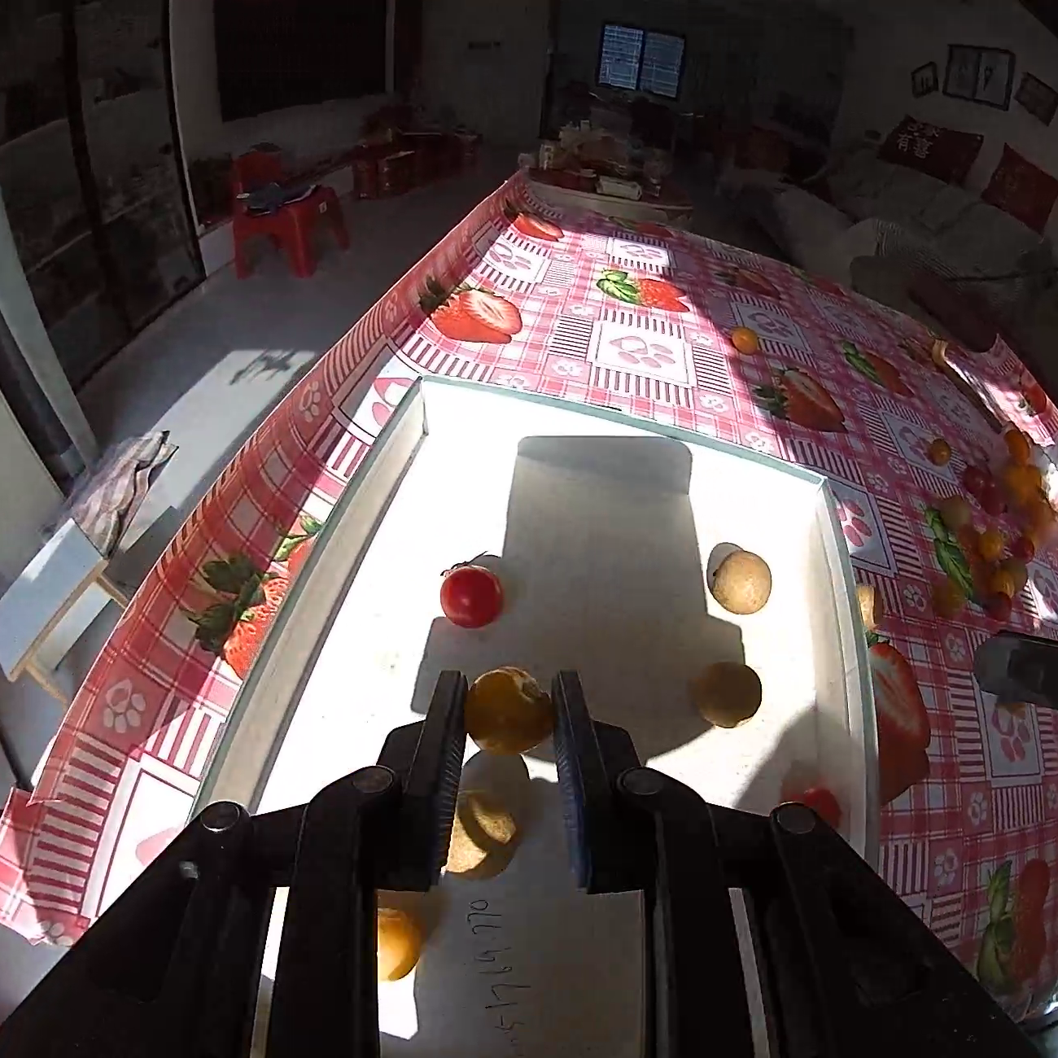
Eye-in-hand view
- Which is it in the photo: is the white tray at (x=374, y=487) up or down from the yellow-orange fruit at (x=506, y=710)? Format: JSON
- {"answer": "up"}
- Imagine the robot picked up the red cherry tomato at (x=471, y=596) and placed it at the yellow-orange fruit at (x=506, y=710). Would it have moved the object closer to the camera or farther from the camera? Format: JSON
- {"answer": "closer"}
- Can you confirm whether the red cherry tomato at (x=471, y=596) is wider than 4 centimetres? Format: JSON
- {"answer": false}
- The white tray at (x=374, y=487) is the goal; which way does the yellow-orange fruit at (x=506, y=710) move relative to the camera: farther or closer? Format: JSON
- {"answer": "farther"}
